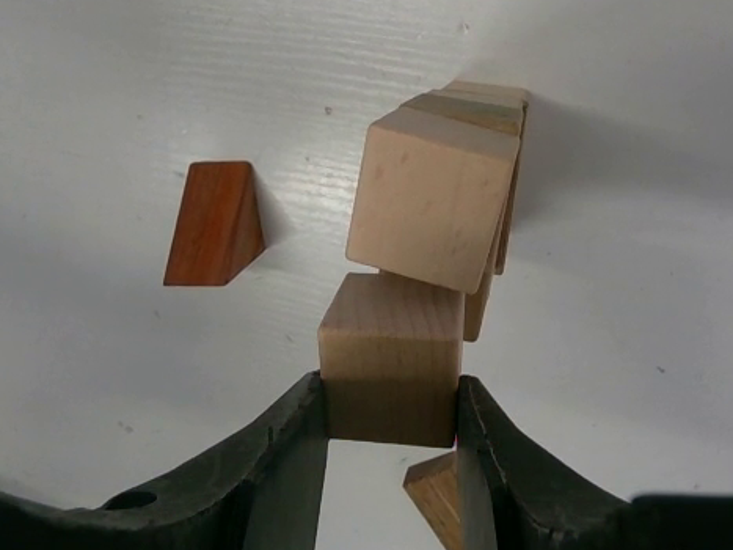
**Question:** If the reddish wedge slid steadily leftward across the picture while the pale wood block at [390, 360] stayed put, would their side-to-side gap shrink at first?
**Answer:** no

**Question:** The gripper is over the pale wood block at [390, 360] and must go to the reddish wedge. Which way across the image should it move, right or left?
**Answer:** left

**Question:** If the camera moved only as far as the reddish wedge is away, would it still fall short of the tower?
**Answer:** no

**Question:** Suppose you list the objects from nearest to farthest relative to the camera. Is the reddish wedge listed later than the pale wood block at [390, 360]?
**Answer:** yes

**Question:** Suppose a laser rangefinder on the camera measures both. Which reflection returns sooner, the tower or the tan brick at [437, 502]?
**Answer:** the tower

